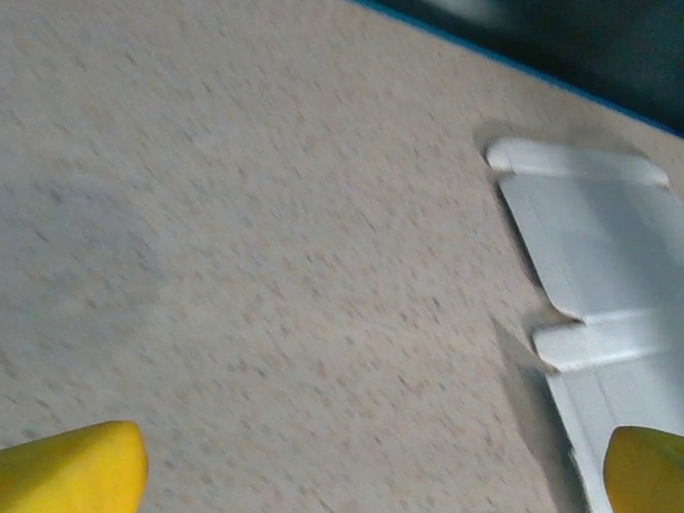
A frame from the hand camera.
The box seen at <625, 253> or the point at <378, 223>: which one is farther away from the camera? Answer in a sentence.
It would be the box seen at <625, 253>.

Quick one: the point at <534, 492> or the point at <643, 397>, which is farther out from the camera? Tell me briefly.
The point at <643, 397>, I'd say.

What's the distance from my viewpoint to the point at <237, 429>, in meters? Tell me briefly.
Looks like 0.222 meters.

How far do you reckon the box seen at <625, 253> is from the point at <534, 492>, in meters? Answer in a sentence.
My estimate is 0.234 meters.

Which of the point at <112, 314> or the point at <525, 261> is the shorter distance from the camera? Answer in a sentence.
The point at <112, 314> sits closer.

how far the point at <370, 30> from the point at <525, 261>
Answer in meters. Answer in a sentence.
It comes to 0.226 meters.

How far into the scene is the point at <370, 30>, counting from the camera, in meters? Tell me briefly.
Estimated at 0.407 meters.

